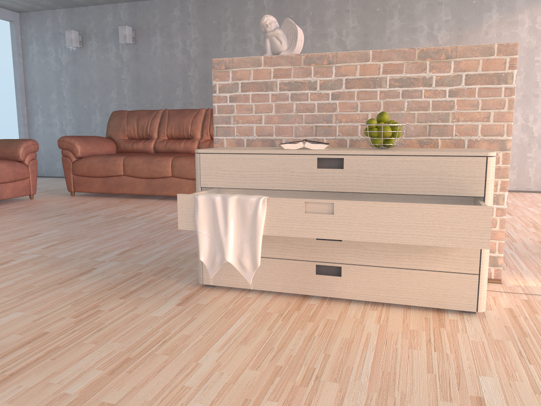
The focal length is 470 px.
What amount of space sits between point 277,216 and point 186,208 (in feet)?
1.19

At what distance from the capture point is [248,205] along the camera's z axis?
1.72m

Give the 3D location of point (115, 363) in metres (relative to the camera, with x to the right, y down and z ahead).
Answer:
(-0.46, 0.48, 1.40)

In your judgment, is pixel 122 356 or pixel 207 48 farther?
pixel 207 48

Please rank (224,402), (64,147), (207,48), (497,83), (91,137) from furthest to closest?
1. (207,48)
2. (91,137)
3. (64,147)
4. (497,83)
5. (224,402)

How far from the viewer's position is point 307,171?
186cm

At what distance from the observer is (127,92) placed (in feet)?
21.9

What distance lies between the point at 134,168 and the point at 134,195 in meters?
0.46

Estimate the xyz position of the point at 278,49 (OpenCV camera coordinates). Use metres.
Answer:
(0.04, -0.76, 2.34)

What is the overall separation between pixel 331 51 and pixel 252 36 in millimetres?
1060

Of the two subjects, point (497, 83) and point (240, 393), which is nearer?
point (240, 393)

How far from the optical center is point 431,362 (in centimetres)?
141

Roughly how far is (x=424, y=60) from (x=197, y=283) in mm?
1435

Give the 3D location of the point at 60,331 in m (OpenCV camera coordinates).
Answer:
(-0.73, 0.45, 1.63)

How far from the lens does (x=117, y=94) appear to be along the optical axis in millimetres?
6745

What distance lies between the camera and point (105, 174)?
16.1ft

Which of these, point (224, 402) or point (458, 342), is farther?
point (458, 342)

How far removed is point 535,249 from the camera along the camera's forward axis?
9.00 feet

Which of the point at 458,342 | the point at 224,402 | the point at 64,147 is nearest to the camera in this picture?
the point at 224,402

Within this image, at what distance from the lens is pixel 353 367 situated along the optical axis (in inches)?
54.1

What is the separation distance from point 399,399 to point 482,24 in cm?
516

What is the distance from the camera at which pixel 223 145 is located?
244 cm

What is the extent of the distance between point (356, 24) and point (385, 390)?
517 centimetres
